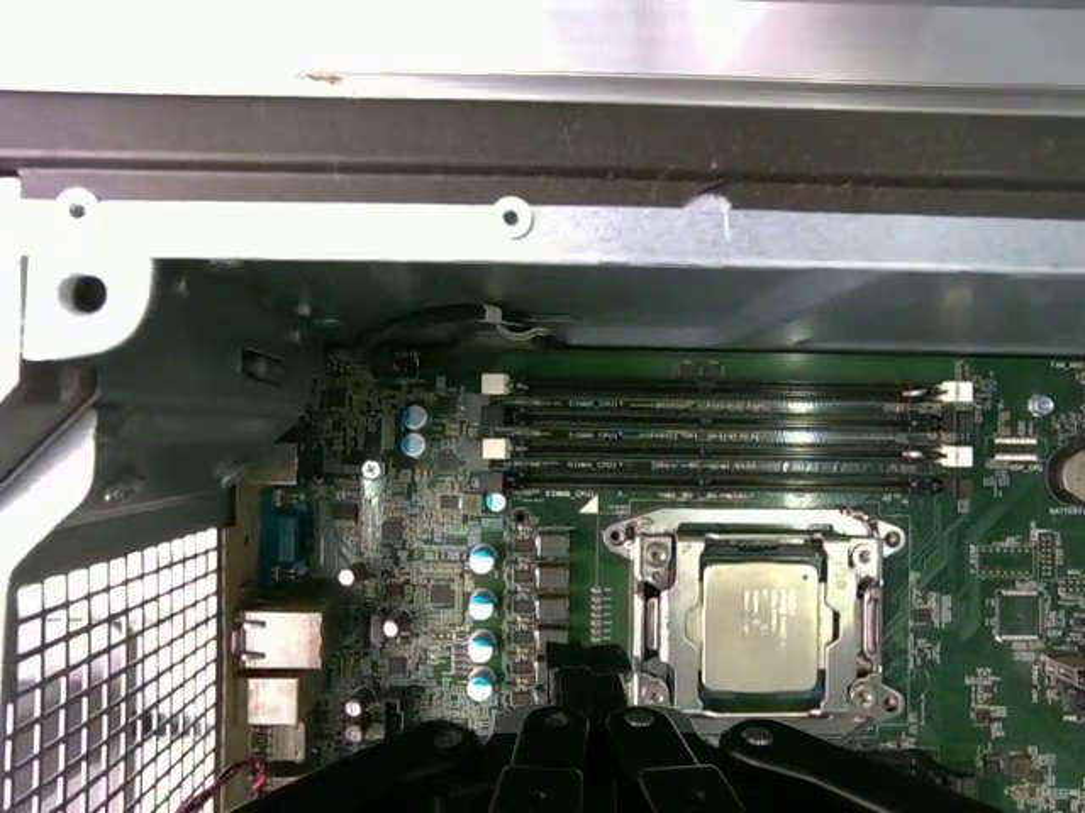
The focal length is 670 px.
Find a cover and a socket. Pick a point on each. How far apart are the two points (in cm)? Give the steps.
Cover: pixel (653, 629), depth: about 21.9 cm
Socket: pixel (694, 593), depth: about 21.8 cm
Gap in the image plane: about 1.8 cm
Depth gap = 21.9 - 21.8 = 0.1 cm
Distance = sqrt(gap in the image plane^2 + depth gap^2) = sqrt(1.8^2 + 0.1^2) = 1.8 cm
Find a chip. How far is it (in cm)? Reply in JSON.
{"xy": [762, 632], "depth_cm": 21.8}
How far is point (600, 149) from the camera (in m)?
0.076
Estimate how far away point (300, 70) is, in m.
0.250
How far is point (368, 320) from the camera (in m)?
0.174
